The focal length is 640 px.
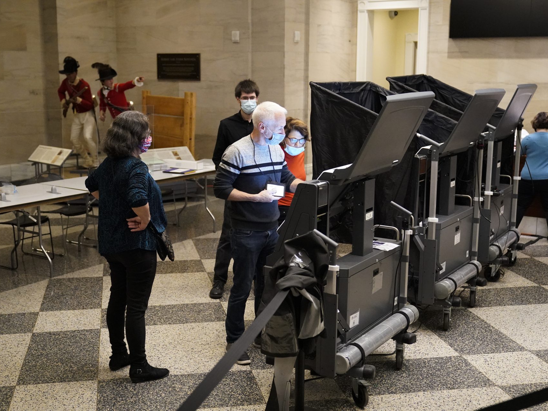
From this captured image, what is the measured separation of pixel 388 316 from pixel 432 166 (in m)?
1.11

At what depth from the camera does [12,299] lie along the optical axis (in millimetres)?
5027

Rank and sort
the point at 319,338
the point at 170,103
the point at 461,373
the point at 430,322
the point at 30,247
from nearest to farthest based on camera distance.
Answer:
the point at 319,338 < the point at 461,373 < the point at 430,322 < the point at 30,247 < the point at 170,103

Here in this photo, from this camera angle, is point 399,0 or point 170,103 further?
point 399,0

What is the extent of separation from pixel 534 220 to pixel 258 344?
4.27 m

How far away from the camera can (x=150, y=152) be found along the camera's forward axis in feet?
24.5

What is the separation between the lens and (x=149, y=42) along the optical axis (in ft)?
35.3

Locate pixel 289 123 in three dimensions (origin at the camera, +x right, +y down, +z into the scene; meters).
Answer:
(0.11, -0.55, 4.26)

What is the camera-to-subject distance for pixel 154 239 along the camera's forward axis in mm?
3544

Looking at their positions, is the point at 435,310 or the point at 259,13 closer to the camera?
the point at 435,310

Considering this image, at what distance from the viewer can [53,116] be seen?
7.21 metres

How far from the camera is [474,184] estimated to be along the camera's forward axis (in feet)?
16.8

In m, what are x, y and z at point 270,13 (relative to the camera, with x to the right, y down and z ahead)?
(-0.05, -2.89, 9.58)

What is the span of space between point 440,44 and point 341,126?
244 inches

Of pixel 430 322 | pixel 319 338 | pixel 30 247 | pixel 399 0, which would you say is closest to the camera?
pixel 319 338

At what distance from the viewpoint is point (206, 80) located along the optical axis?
403 inches

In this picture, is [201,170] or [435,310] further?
[201,170]

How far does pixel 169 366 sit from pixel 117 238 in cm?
95

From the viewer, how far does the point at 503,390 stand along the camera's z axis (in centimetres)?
365

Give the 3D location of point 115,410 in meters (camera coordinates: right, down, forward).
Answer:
(-0.84, 1.09, 3.36)

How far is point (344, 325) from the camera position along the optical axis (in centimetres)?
330

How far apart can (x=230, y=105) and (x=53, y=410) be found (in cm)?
728

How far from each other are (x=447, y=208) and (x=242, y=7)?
6.16 m
